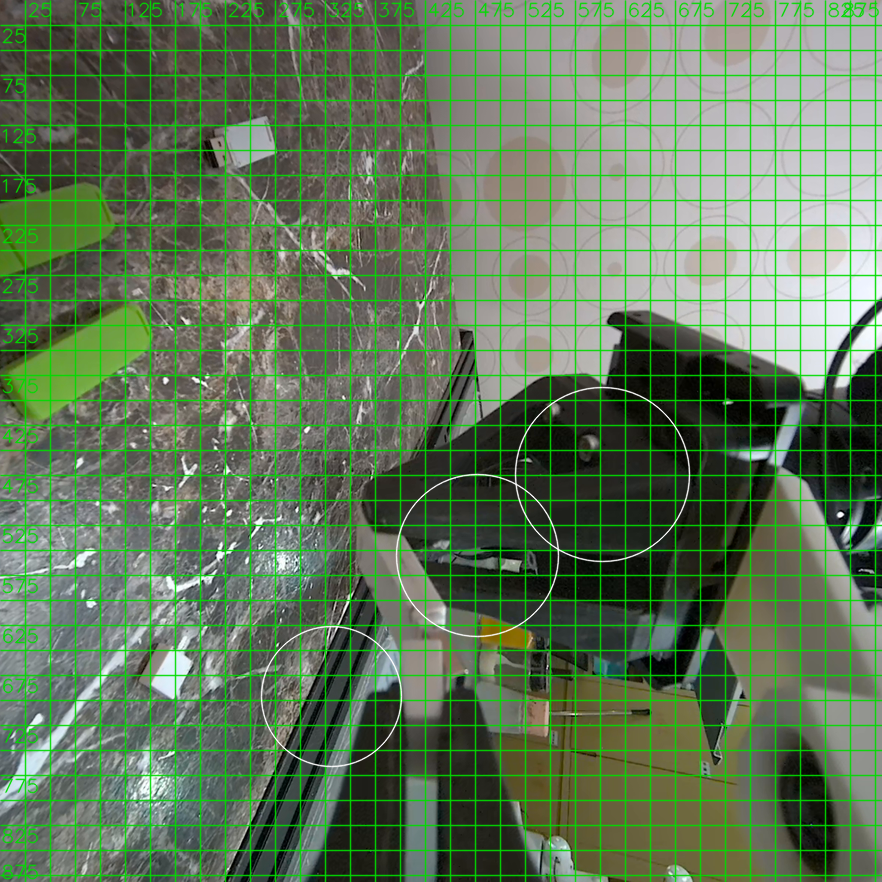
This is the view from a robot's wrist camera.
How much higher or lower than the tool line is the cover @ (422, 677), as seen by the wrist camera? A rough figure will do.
9 millimetres up
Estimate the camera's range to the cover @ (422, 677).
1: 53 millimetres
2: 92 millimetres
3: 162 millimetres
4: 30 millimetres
2
